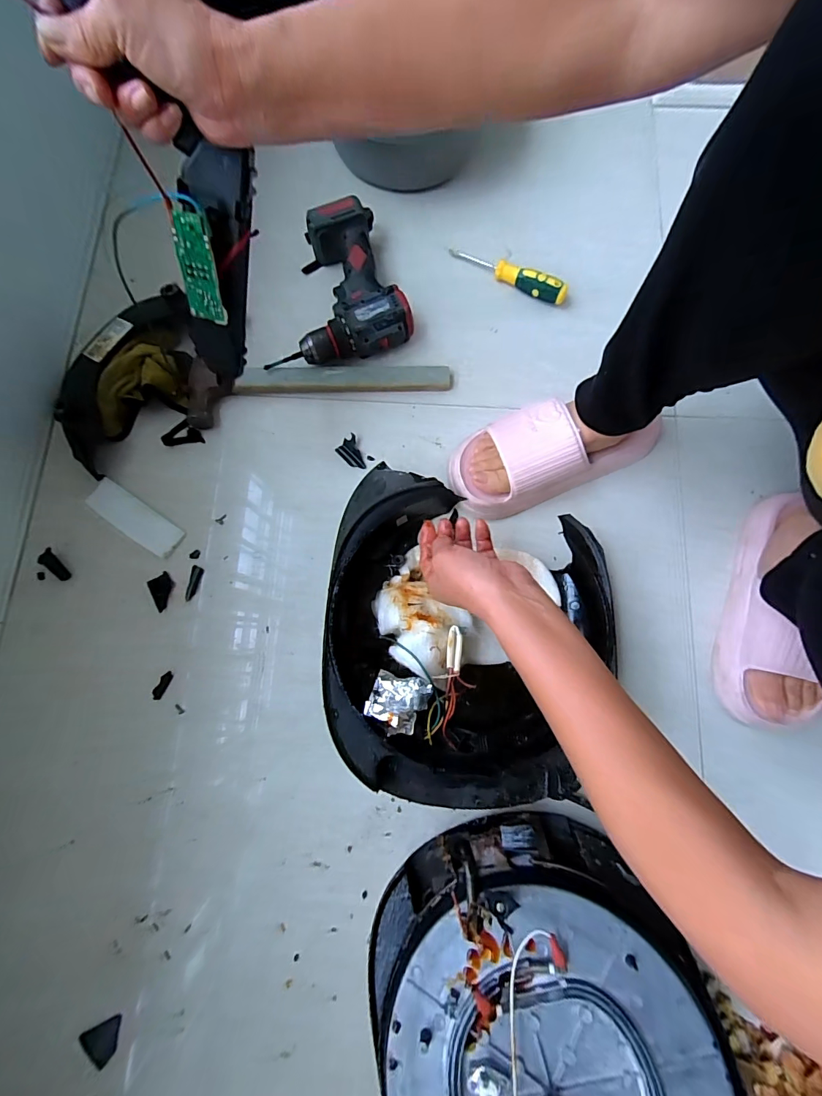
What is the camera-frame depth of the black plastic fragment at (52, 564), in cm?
50.5
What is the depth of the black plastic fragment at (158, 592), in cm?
49.9
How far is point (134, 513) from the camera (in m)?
0.517
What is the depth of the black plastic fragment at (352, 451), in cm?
53.7
